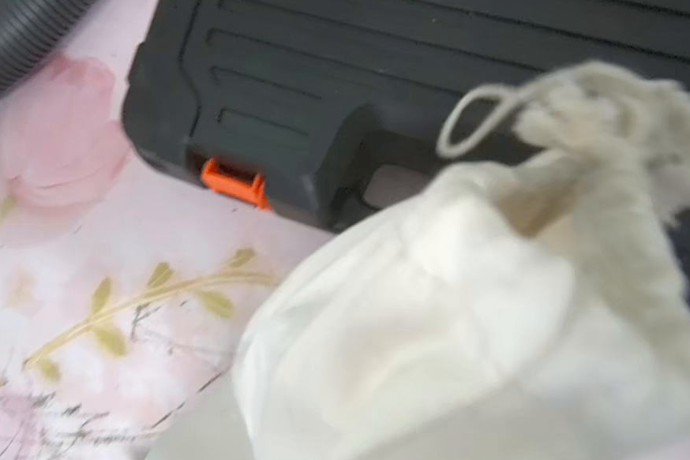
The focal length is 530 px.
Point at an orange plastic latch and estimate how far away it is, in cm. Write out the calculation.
Pixel: (219, 181)
Opposite edges: (202, 169), (265, 193)
Span in the image = √((265 − 202)² + (193 − 169)²) = 67 px
Real span ≈ 3.6 cm
Depth = focal length × real span / span in the image = 530 × 3.6 / 67 = 28.5 cm
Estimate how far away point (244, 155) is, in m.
0.254
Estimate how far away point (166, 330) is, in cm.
34.3
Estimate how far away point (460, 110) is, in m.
0.231
